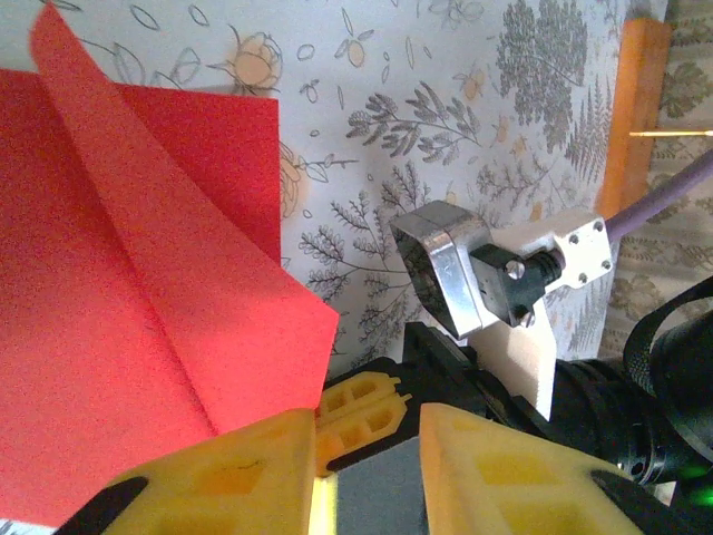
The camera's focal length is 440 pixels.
The paper near (121, 280) appears at a camera distance of 12.1 centimeters.
Judging by eye, the spot at pixel (319, 433) is 15.7 centimeters from the camera.
Of the spot at pixel (282, 183) and the spot at pixel (597, 153), the more remote from the camera is the spot at pixel (597, 153).
